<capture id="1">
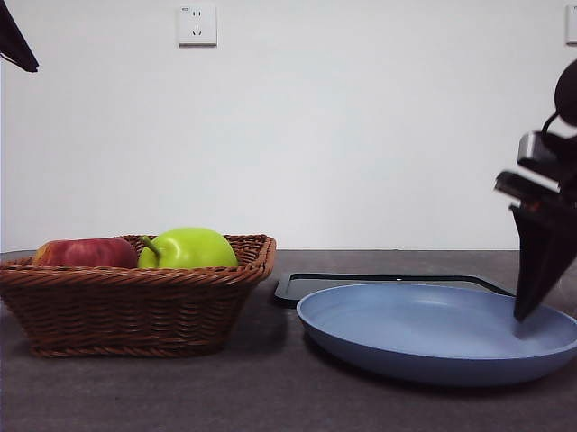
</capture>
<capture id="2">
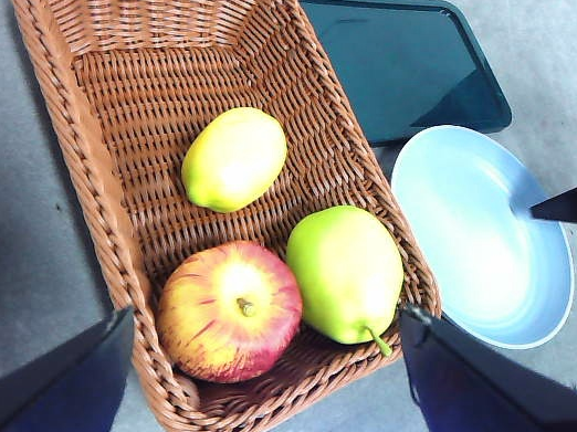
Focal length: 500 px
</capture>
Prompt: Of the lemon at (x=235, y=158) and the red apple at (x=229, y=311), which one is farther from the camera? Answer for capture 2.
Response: lemon

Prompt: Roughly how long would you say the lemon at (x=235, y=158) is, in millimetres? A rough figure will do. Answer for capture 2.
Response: 78

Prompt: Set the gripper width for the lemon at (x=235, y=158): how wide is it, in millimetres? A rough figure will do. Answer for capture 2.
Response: 54

